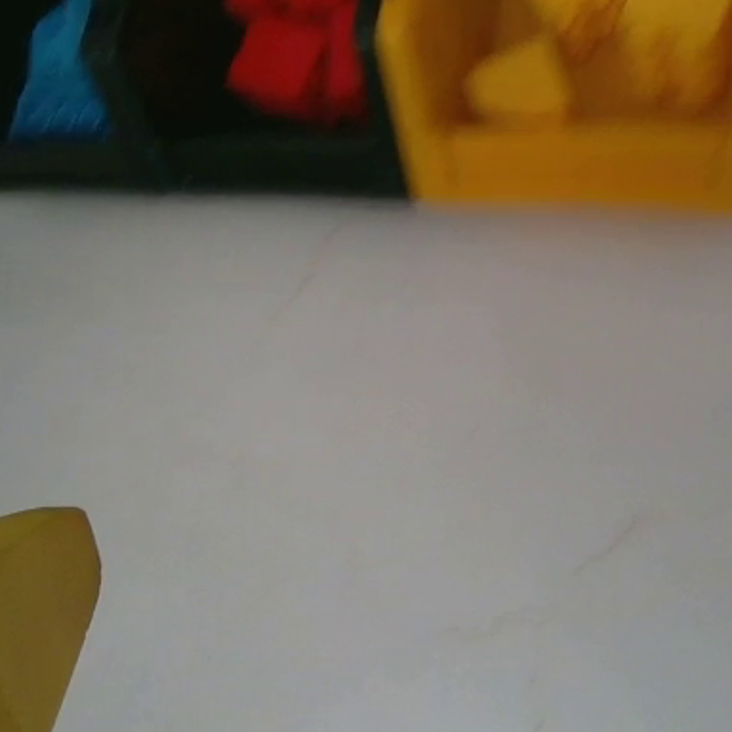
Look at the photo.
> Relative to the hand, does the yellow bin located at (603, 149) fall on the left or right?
That's right.
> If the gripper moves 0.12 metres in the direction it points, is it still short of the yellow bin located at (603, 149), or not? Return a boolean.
True
